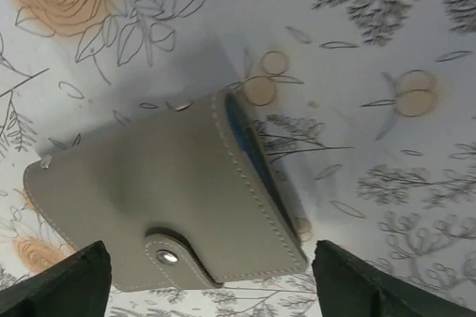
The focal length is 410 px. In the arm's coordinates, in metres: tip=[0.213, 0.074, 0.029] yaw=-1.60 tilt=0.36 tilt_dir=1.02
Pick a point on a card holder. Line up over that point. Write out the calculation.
Card holder: pixel (161, 188)
Going straight down, the gripper lands at: (217, 234)
Error right in the picture ~ -0.022 m
Error up in the picture ~ 0.017 m
Picture right, in the arm's axes = (cos(yaw), sin(yaw)) = (cos(-1.60), sin(-1.60)) = (-0.029, -1.000)
Picture up, in the arm's axes = (-sin(yaw), cos(yaw)) = (1.000, -0.029)
Move = error right * picture right + error up * picture up = -0.022 * (-0.029, -1.000) + 0.017 * (1.000, -0.029) = (0.018, 0.022) m
Goal = tip + move = (0.213, 0.074) + (0.018, 0.022) = (0.231, 0.096) m
Length of the move = sqrt(0.018**2 + 0.022**2) = 0.028 m
Lined up to begin with (within 0.02 m)? 0.028 >= 0.02, so no
